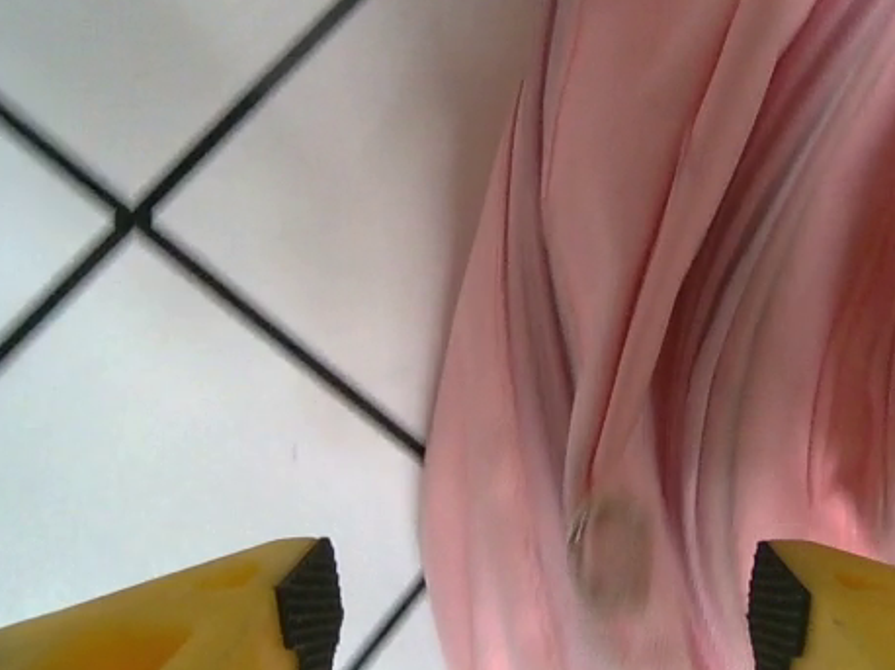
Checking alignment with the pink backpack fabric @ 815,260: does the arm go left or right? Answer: In the photo, the pink backpack fabric @ 815,260 is found to the right of the gripper.
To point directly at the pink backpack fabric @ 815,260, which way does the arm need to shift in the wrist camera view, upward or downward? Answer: In the wrist camera frame, the gripper points at the pink backpack fabric @ 815,260 by going up.
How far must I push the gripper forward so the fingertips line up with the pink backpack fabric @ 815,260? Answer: Depth-wise, along the approach, the pink backpack fabric @ 815,260 lies in front of the fingers by 4.9 centimetres.
